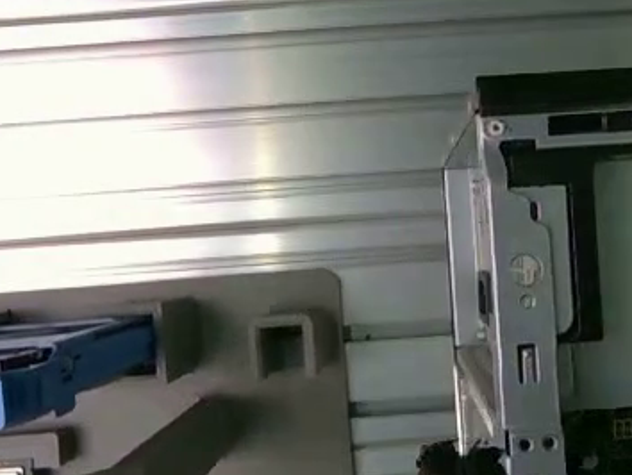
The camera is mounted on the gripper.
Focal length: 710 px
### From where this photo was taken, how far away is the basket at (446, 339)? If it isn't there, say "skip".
skip

### Distance of the spot at pixel (40, 300) from the lens?
387 mm

